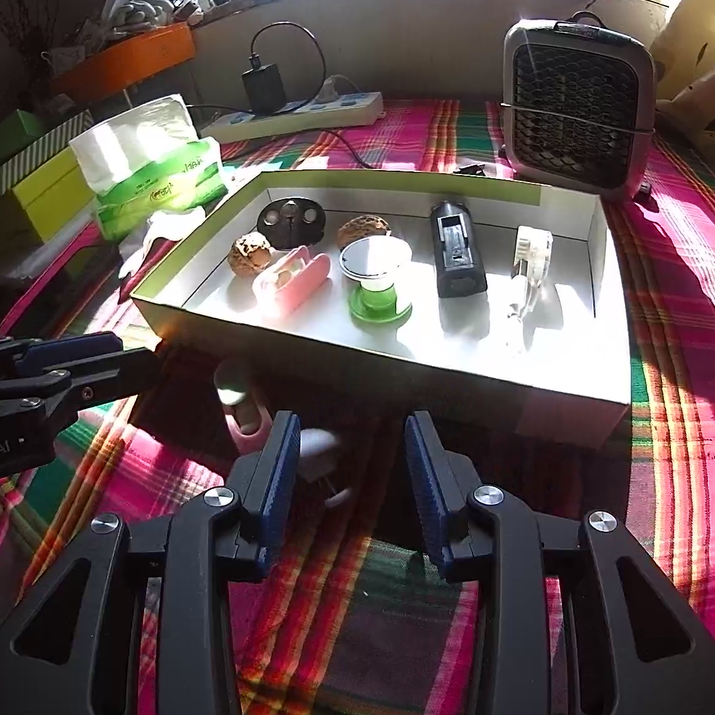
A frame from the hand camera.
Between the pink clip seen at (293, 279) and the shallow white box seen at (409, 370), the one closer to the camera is the shallow white box.
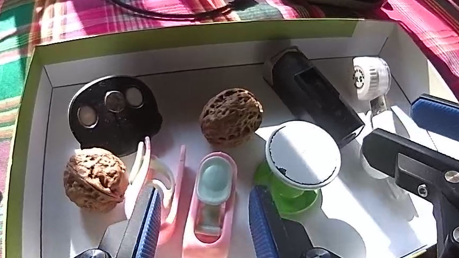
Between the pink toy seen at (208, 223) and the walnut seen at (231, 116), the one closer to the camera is the pink toy.
